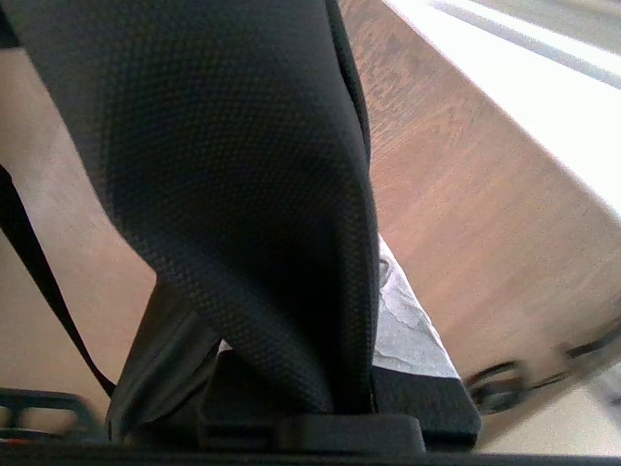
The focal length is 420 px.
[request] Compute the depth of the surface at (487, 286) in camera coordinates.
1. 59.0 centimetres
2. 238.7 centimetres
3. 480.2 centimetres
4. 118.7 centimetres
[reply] 4
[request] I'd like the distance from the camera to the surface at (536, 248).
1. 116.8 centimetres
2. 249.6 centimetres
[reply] 1
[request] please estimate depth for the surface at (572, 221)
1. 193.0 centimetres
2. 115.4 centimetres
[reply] 2
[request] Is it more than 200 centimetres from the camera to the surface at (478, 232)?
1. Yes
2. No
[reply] 2
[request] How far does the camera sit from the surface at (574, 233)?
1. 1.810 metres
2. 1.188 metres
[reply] 2
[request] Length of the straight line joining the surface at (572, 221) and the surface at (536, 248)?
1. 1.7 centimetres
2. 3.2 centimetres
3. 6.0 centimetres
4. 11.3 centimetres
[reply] 4
